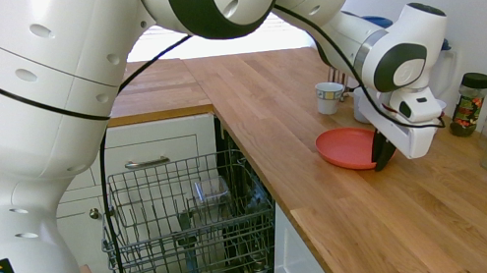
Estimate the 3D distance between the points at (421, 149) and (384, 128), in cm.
9.9
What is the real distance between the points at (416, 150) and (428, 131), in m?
0.041
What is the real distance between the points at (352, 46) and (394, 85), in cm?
9.6
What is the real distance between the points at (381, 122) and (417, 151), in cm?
11.2
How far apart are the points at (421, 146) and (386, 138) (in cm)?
9.9
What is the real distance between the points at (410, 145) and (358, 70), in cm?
18.3
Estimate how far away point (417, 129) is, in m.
0.701
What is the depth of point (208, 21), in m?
0.318
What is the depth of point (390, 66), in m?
0.610
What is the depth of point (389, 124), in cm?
77.9
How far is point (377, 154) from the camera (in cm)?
85.3
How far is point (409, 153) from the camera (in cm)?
73.2
